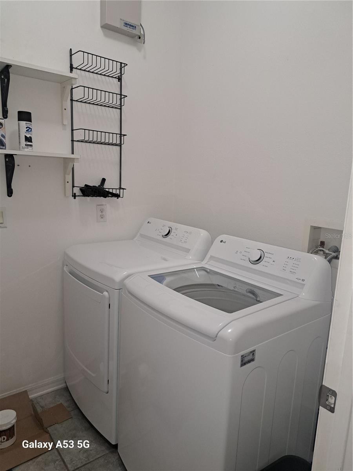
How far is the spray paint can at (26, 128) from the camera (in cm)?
174.4
